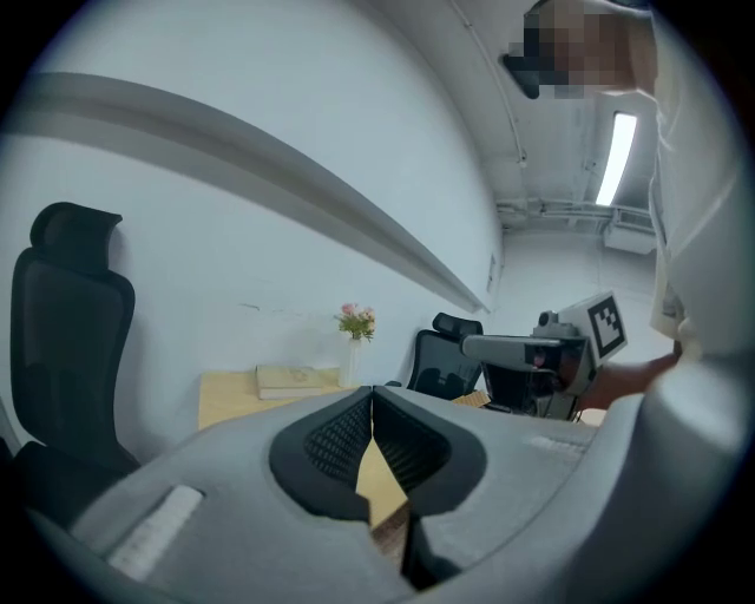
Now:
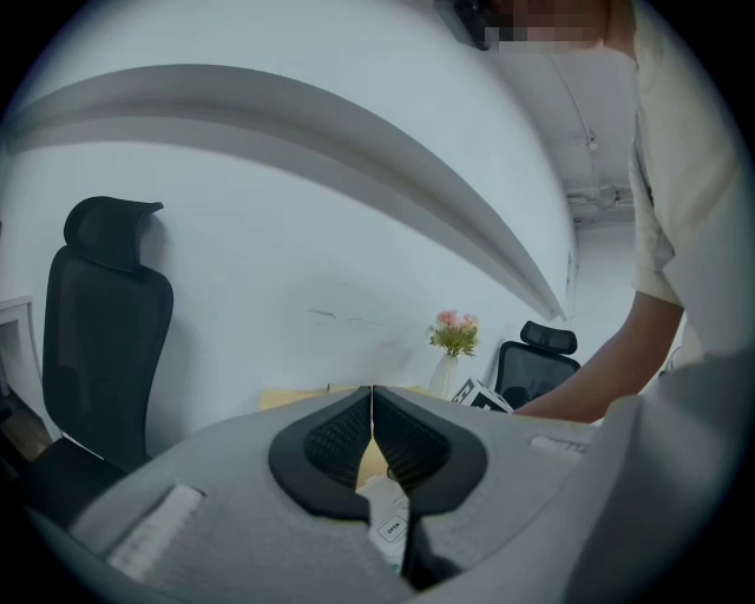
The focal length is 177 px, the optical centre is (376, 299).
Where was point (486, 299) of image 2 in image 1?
[399, 294]
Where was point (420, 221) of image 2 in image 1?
[334, 230]
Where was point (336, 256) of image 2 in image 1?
[260, 260]
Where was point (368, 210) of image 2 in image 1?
[288, 222]
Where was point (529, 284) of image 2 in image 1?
[446, 282]
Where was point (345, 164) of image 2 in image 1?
[270, 183]
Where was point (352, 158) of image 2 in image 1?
[277, 177]
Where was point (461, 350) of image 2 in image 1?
[363, 334]
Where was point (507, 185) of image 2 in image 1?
[417, 200]
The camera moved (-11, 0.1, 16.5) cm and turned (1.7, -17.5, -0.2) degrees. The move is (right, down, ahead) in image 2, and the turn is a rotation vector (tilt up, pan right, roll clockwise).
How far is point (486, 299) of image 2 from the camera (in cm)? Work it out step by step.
Match in image 1: (399, 294)
Lens distortion: too large to triangulate
Estimated depth ≈ 86.4 cm
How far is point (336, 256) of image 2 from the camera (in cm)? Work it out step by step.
Match in image 1: (260, 260)
Lens distortion: too large to triangulate
Estimated depth ≈ 48.8 cm
